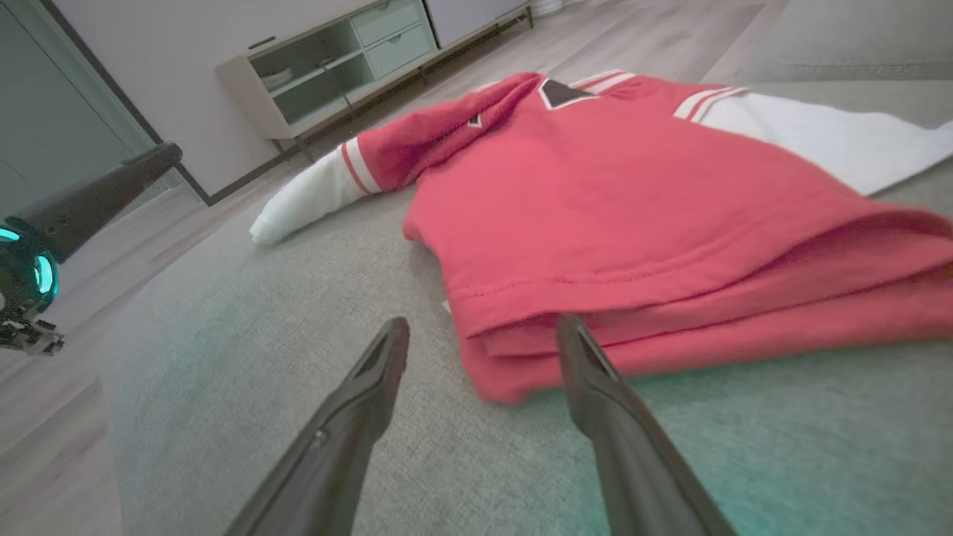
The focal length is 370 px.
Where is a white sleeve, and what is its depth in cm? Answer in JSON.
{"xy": [322, 190], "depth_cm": 27.9}
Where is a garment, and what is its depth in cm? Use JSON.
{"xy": [620, 214], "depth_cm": 14.1}
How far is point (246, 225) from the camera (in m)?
0.376
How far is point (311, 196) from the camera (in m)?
0.281
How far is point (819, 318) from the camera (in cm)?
9.7
